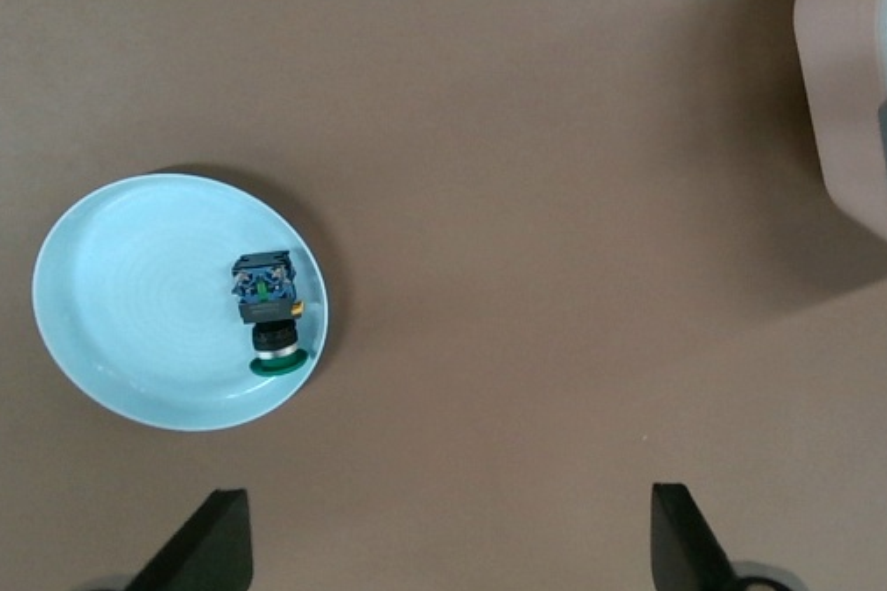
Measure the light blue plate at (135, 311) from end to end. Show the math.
Real size ~ 18.5 cm
Opposite edges: (34, 301), (326, 301)
Size in pixels = 326 - 34 = 292 px
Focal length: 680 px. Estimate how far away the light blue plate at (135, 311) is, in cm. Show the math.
Distance from the camera = focal length * real size / size in pixels = 680 * 18.5 / 292 = 43.1 cm
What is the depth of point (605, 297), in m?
0.499
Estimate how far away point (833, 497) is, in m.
0.588
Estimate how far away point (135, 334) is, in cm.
46.5
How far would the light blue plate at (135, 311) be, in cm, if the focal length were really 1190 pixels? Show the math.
Distance from the camera = focal length * real size / size in pixels = 1190 * 18.5 / 292 = 75.4 cm
